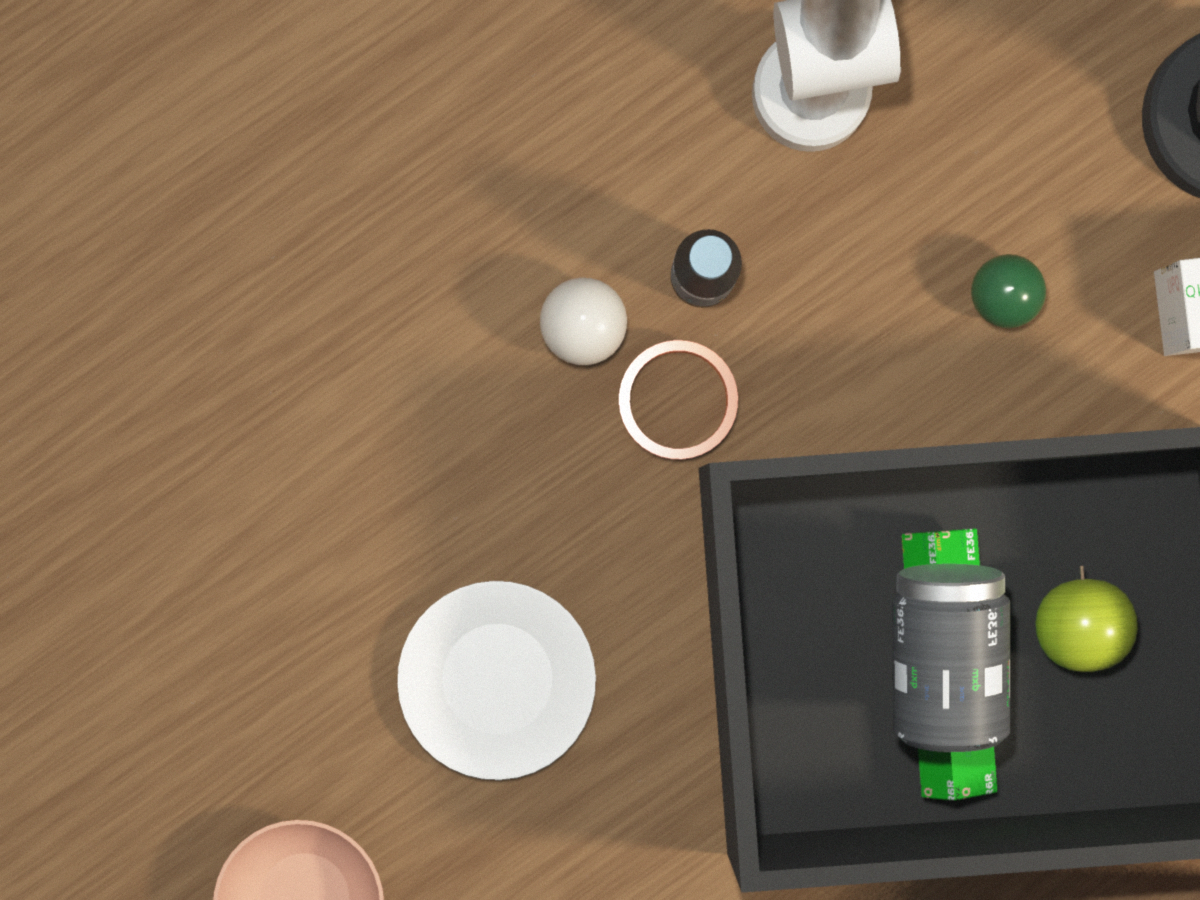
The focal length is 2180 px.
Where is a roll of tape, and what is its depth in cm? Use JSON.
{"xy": [712, 362], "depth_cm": 167.7}
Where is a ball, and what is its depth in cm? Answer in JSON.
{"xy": [1008, 291], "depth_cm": 164.6}
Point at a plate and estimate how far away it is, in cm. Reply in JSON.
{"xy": [496, 680], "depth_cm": 169.0}
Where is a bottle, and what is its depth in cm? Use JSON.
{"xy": [705, 268], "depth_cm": 157.5}
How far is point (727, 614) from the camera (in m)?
1.526
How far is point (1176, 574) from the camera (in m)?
1.693
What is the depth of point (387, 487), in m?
1.698
